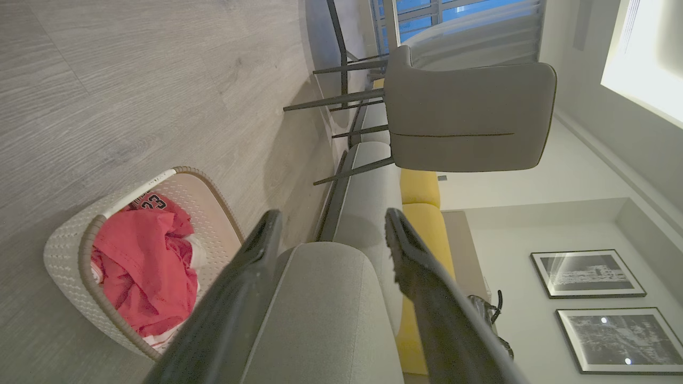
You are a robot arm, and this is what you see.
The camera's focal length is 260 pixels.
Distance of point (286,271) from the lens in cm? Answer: The depth is 71.2 cm.
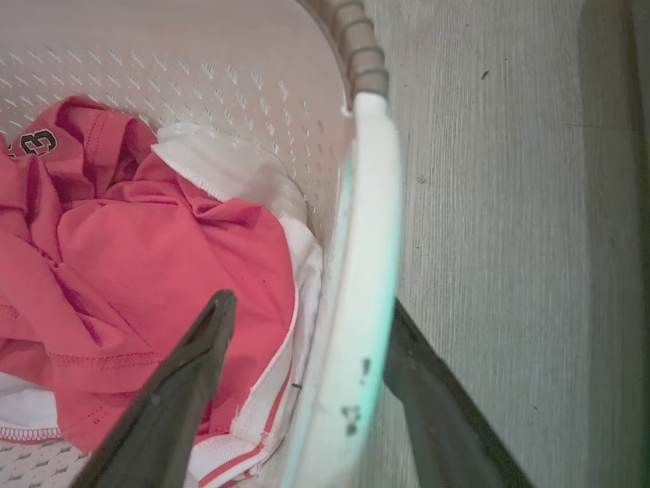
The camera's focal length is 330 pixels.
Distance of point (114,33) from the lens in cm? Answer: The depth is 13.4 cm.
